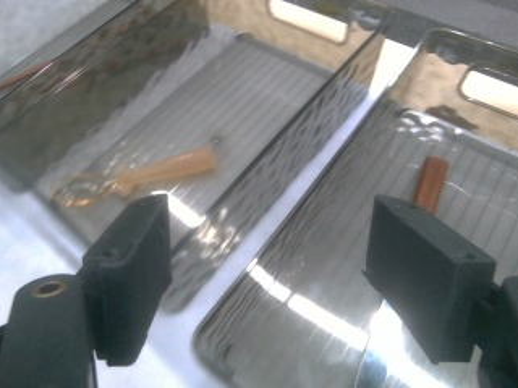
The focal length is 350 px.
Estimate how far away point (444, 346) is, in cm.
7.2
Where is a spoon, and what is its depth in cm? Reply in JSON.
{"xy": [88, 188], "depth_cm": 28.4}
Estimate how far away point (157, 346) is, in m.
0.226
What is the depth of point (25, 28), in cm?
37.1
